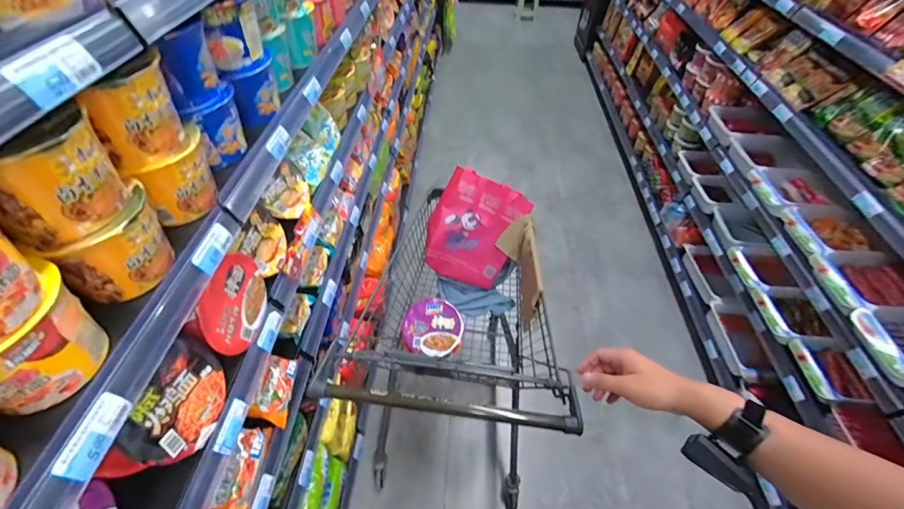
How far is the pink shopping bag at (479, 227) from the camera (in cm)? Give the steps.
Endpoints: (497, 182), (450, 279)
Real span ≈ 35.6 cm
Apparent span = √((497 - 450)² + (279 - 182)²) = 108 px
Focal length ≈ 390 px
Depth = focal length × real span / apparent span = 390 × 35.6 / 108 = 128.6 cm
